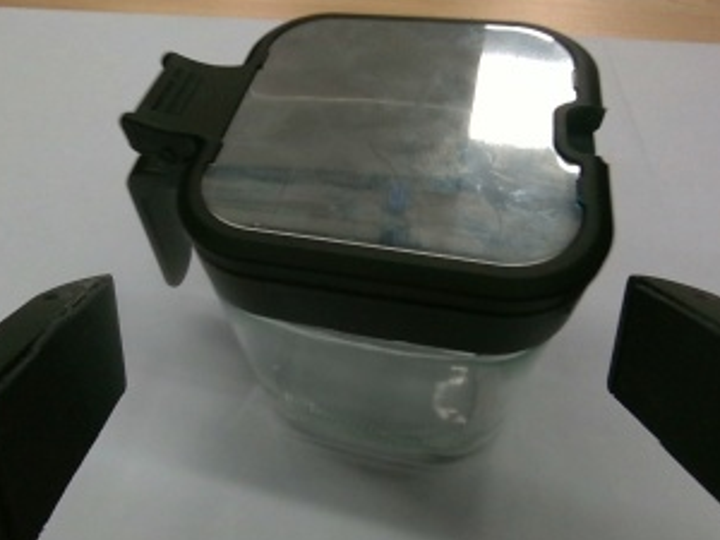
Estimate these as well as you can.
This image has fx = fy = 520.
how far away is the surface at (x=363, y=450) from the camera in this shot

0.151 m.

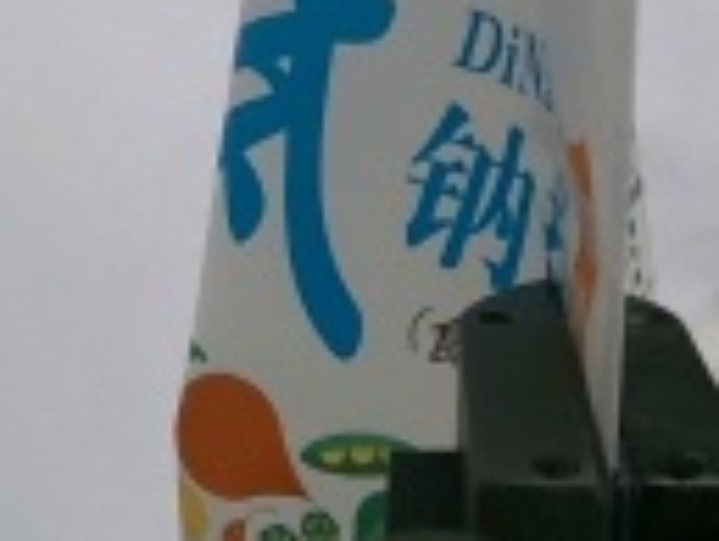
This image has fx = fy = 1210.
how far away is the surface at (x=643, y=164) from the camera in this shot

0.346 m.

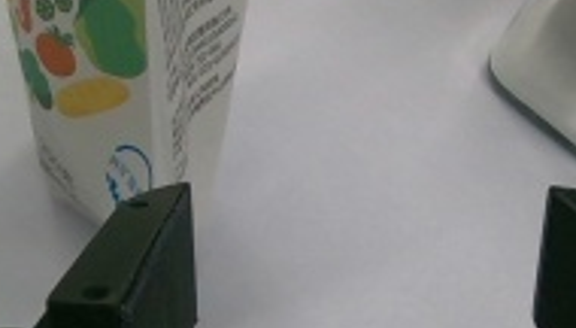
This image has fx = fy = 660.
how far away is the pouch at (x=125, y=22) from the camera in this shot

0.135 m.

